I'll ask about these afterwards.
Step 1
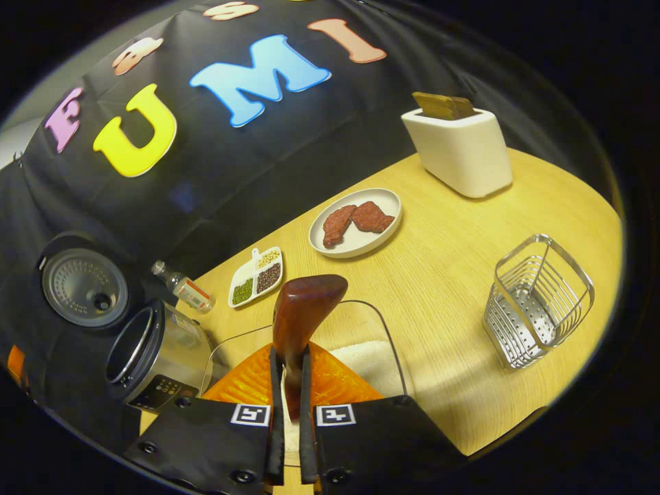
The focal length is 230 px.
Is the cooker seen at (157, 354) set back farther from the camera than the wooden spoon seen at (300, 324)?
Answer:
yes
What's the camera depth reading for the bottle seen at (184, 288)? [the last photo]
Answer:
0.414 m
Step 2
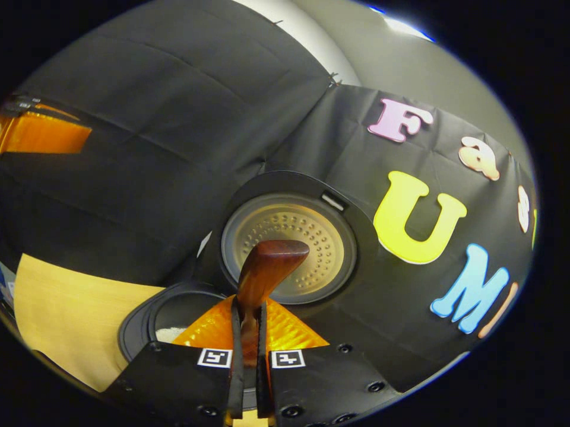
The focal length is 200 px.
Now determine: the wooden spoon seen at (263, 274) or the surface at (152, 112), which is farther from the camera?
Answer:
the surface at (152, 112)
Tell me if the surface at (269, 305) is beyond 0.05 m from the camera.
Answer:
yes
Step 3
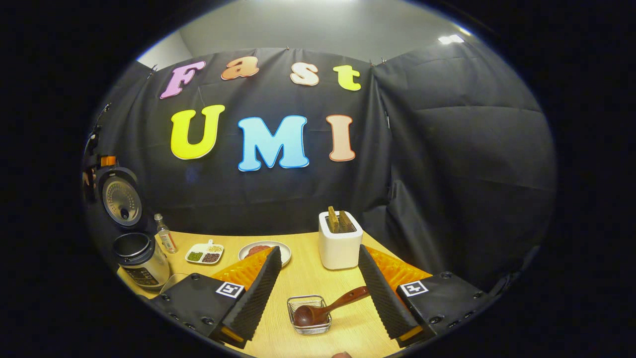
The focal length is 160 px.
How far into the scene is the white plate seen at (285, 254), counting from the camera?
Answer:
0.523 m
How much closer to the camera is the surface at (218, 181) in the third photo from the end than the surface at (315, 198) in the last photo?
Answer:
0.290 m
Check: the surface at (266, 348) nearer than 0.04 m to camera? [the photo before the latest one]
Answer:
no
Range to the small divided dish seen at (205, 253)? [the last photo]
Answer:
0.448 m
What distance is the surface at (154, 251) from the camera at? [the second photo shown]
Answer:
0.703 m
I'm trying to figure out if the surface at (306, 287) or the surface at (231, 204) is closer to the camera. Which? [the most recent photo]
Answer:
the surface at (306, 287)
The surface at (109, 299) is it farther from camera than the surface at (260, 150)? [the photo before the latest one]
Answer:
no
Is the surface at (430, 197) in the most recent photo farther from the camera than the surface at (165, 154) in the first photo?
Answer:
yes
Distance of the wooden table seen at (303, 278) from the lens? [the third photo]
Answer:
0.399 m
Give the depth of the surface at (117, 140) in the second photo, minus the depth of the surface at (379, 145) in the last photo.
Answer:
-0.566 m
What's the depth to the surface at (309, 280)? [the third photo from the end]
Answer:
0.095 m
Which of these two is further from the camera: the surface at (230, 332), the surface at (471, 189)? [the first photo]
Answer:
the surface at (230, 332)
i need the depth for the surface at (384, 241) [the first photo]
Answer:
0.390 m
